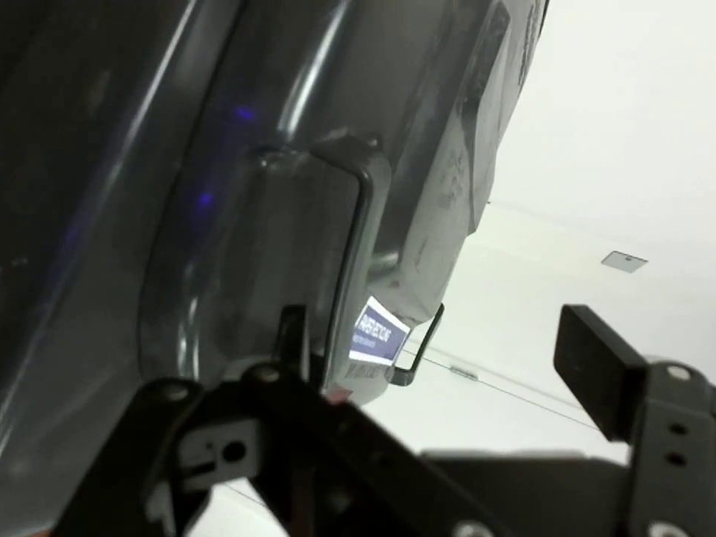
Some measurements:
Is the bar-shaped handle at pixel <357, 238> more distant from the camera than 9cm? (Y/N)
Y.
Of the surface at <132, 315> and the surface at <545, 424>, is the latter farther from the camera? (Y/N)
Y.
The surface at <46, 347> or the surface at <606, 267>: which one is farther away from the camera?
The surface at <606, 267>.
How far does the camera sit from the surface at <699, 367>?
212.7cm.
